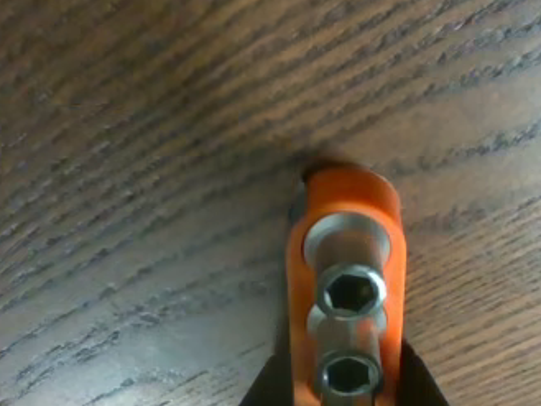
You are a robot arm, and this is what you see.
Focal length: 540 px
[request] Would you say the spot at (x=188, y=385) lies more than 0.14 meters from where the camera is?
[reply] no
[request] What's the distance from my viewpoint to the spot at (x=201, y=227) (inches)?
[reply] about 3.3 inches
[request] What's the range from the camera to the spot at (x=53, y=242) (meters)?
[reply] about 0.088 meters
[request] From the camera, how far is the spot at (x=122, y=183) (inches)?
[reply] about 3.2 inches
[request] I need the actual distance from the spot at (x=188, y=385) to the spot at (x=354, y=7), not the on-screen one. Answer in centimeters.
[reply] about 7.2 centimeters
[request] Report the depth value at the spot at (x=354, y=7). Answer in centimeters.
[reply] about 6.5 centimeters
